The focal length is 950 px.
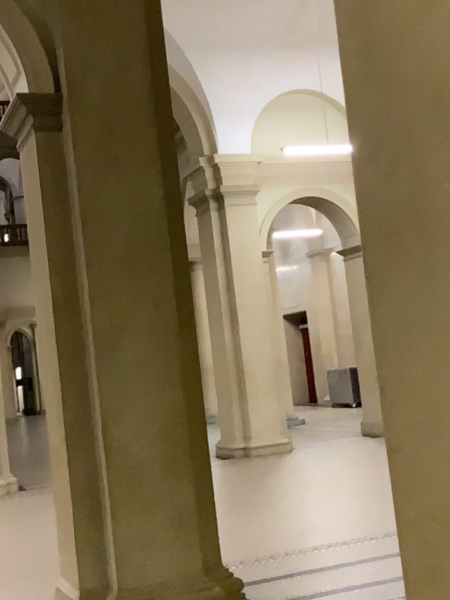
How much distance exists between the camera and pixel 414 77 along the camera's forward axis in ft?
6.52

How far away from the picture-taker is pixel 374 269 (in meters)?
2.15

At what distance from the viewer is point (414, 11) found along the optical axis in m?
1.96

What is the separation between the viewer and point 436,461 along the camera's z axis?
2016mm

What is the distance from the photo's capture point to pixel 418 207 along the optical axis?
2007 mm
